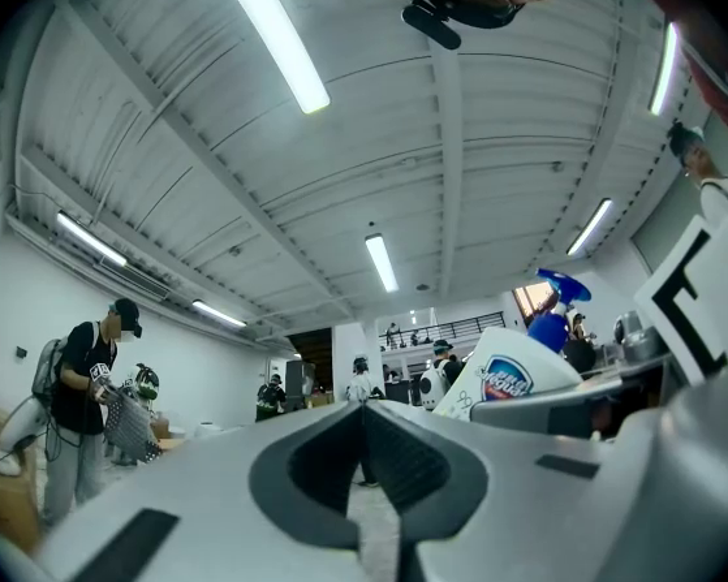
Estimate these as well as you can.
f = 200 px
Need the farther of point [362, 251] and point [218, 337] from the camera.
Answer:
point [218, 337]
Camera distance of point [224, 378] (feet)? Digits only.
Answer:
12.5
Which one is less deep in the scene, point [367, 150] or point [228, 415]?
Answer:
point [367, 150]
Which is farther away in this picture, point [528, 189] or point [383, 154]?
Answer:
point [528, 189]
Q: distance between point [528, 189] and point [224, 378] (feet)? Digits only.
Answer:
21.4
